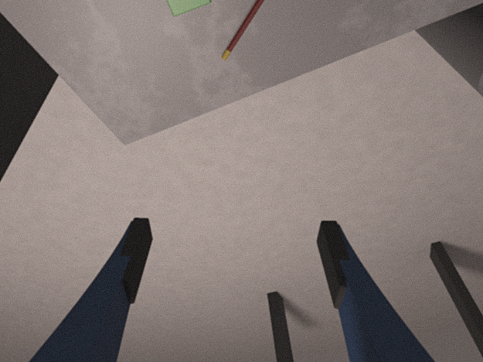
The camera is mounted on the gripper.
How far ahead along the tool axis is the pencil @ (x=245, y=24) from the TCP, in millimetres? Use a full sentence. The approach-axis offset between the TCP and the pencil @ (x=245, y=24) is 291 mm.
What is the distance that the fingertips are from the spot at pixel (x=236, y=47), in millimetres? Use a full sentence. The separation between the fingertips and the spot at pixel (x=236, y=47) measures 304 mm.
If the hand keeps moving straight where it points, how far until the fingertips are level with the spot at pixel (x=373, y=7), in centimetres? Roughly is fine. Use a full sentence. Only counting the approach direction, the spot at pixel (x=373, y=7) is forward of the fingertip plane by 31 cm.
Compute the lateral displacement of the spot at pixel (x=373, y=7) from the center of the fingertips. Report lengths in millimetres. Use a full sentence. The lateral move that lines the hand up with the spot at pixel (x=373, y=7) is 155 mm right.
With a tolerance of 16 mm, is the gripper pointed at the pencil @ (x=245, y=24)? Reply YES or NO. NO.
